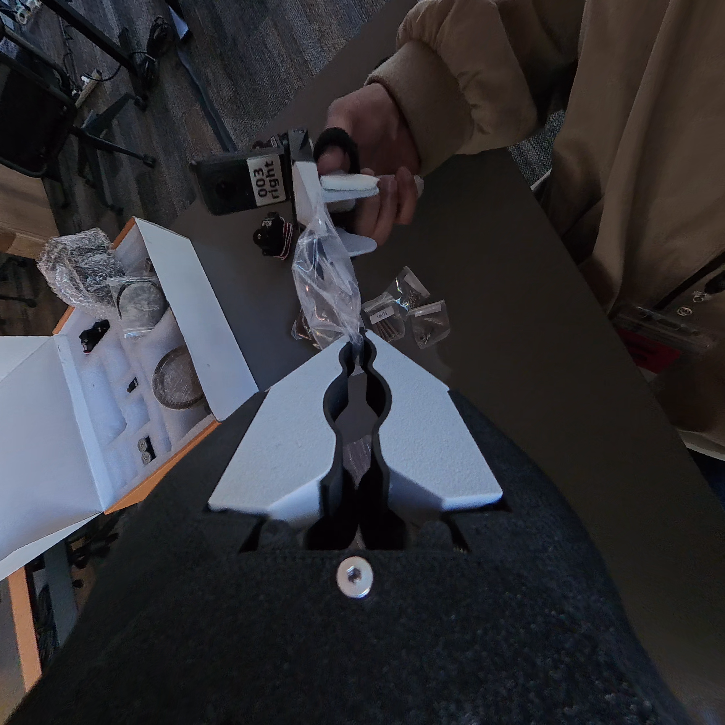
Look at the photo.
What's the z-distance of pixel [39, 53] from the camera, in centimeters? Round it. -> 143 centimeters.
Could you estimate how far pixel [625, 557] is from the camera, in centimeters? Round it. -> 26 centimeters.
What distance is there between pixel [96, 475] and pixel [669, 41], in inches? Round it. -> 29 inches.
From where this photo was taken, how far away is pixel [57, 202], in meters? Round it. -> 2.38 meters.
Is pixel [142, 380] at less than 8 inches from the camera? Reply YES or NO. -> NO.
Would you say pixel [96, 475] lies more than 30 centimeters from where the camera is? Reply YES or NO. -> YES.
